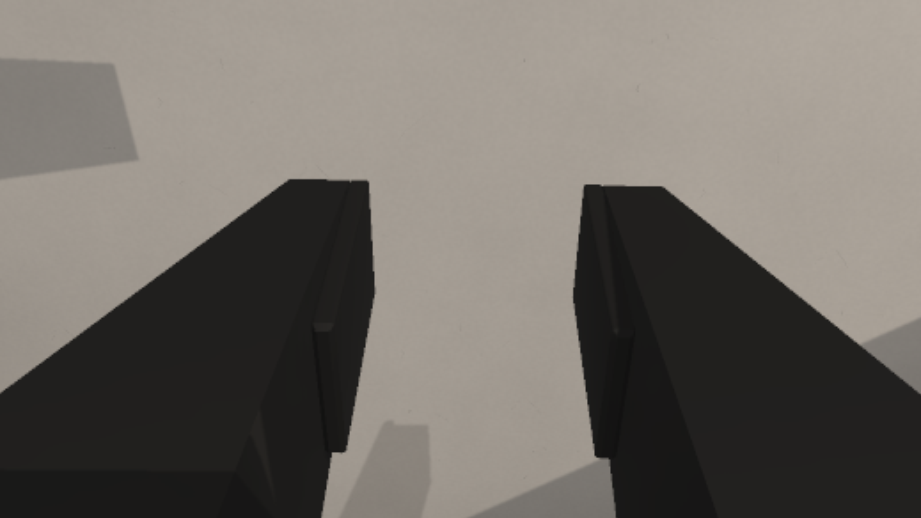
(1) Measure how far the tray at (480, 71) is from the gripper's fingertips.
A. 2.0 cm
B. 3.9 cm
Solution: B
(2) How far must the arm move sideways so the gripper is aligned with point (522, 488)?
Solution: 0.9 cm right
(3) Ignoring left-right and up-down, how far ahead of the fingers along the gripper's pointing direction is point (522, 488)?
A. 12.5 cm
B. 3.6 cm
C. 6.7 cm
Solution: B
